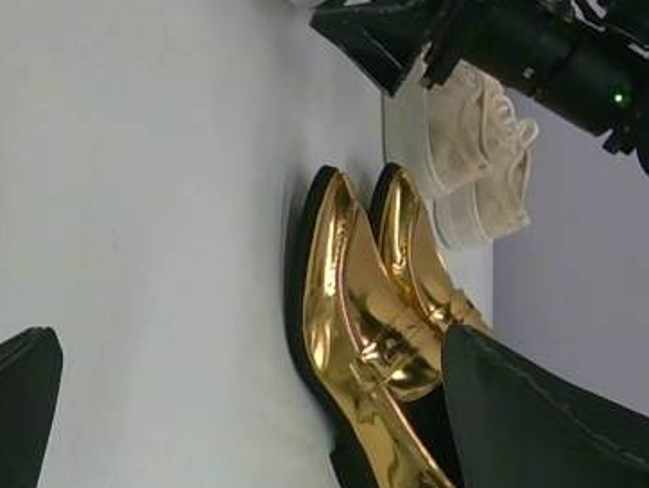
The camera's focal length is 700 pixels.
camera depth of the spot at pixel 407,314 (inches): 21.9
greater camera distance (the spot at pixel 553,322, the spot at pixel 375,295): spot at pixel 553,322
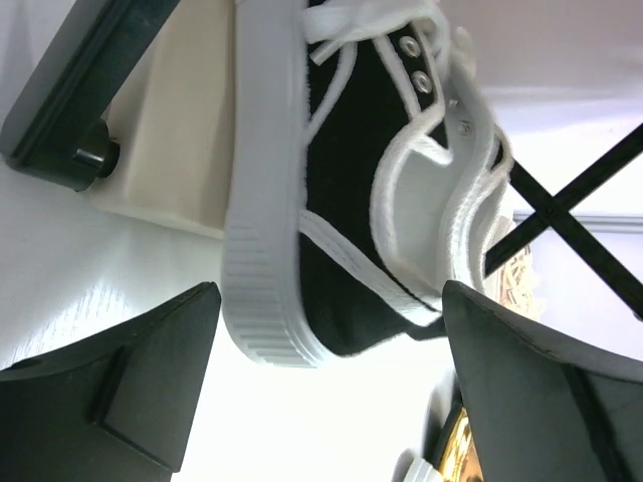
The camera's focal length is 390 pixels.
camera depth of the spot at pixel 482,334 (inches): 4.3
greater camera distance (the spot at pixel 539,371, the spot at pixel 108,227): spot at pixel 108,227
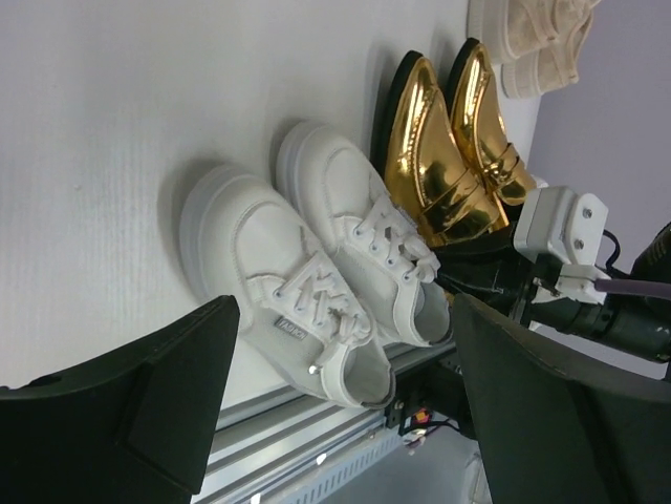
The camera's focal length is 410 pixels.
camera depth of the spot at pixel 481,56 (inches): 16.6
greater camera distance (the spot at pixel 438,259, the spot at pixel 446,75): spot at pixel 446,75
